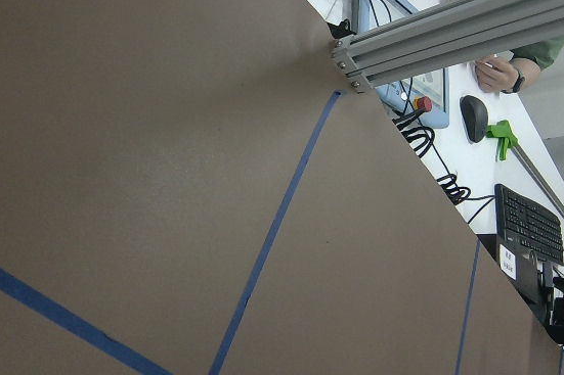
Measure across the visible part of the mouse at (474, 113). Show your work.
Real span: about 10.2 cm
Opposite edges: (469, 95), (482, 139)
Span in the image = sqrt((482 - 469)^2 + (139 - 95)^2) = 46 px
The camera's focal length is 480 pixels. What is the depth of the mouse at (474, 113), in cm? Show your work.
Depth = focal length * real span / span in the image = 480 * 10.2 / 46 = 106.4 cm
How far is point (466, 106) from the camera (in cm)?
106.1
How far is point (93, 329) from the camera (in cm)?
31.6
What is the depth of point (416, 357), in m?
0.584
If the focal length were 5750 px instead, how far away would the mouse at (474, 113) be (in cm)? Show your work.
Depth = focal length * real span / span in the image = 5750 * 10.2 / 46 = 1275.0 cm
